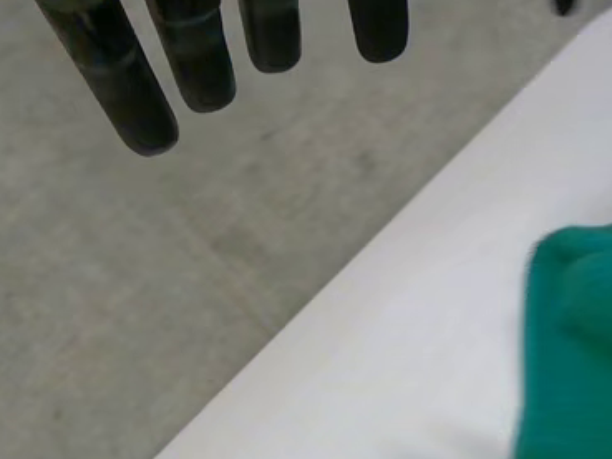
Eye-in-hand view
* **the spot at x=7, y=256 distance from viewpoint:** 64.0 centimetres
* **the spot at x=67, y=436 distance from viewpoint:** 65.0 centimetres
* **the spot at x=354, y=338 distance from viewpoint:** 57.9 centimetres
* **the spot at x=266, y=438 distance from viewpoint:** 54.0 centimetres
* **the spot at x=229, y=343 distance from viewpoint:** 70.9 centimetres
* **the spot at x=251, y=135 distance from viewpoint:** 72.6 centimetres
